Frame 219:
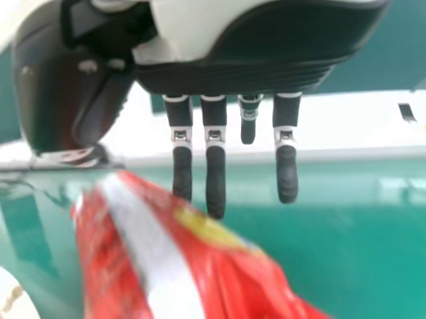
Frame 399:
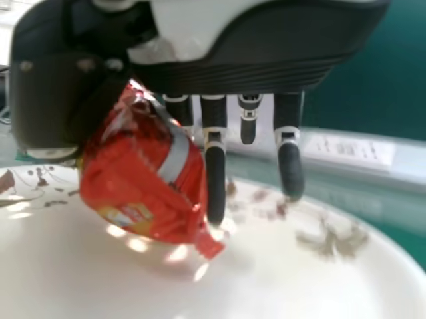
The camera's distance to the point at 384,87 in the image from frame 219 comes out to 387 millimeters.
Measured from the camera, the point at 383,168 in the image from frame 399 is 460 millimeters away.
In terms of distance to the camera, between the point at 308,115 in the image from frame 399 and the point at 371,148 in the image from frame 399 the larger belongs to the point at 308,115 in the image from frame 399.
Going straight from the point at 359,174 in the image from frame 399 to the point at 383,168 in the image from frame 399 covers 54 millimeters.
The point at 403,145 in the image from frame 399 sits 495 millimeters from the camera.
